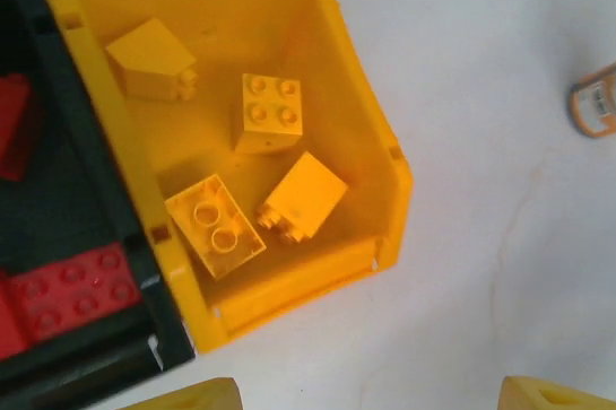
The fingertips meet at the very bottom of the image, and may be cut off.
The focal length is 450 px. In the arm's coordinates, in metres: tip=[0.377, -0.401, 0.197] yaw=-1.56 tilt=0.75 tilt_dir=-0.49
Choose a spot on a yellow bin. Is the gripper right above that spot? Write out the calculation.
Yellow bin: pixel (301, 297)
Where the gripper would land: (242, 352)
Error right in the image ≈ 0.025 m
Error up in the image ≈ 0.030 m
Image right, in the arm's axes = (cos(yaw), sin(yaw)) = (cos(-1.56), sin(-1.56)) = (0.011, -1.000)
Image up, in the arm's axes = (-sin(yaw), cos(yaw)) = (1.000, 0.011)
Move = error right × image right + error up × image up = 0.025 × (0.011, -1.000) + 0.030 × (1.000, 0.011) = (0.030, -0.025) m
Target = tip + move = (0.377, -0.401) + (0.030, -0.025) = (0.407, -0.426) m
Distance to move = √(0.030² + (-0.025)²) = 0.039 m
Lined up (within 0.02 m)? 0.039 ≥ 0.02, so no
